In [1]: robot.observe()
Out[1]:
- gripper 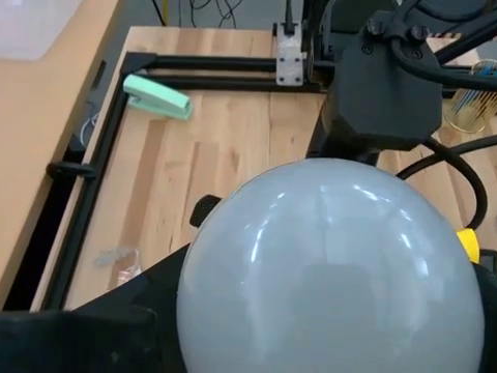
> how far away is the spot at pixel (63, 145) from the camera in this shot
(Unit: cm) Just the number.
53.4
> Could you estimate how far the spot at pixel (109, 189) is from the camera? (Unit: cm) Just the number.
51.3
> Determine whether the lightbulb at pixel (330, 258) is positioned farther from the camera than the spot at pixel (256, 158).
No.
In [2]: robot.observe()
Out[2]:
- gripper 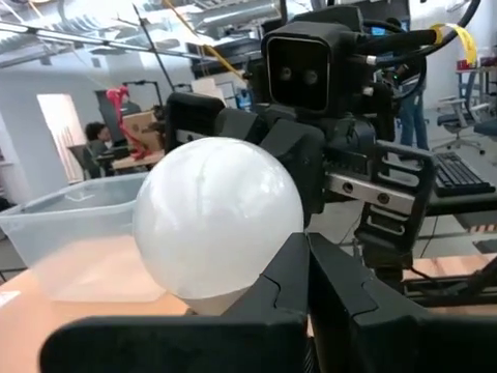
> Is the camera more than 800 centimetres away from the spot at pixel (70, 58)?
No.
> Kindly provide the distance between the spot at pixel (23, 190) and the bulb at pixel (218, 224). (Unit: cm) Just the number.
617.8
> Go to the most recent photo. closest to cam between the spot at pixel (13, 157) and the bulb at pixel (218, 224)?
bulb at pixel (218, 224)
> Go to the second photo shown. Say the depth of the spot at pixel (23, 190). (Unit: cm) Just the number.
532.1
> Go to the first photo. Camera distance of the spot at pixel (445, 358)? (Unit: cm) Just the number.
5.8
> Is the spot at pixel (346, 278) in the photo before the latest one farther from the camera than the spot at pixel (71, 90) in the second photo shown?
No.
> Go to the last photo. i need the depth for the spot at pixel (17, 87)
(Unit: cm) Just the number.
523.7
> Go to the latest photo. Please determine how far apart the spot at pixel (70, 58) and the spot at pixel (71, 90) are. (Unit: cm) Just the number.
48.2
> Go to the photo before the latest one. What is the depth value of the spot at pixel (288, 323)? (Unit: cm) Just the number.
6.1
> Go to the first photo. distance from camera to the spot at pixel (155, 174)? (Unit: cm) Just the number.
52.3
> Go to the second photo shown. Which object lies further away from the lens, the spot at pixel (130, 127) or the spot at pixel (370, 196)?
spot at pixel (130, 127)
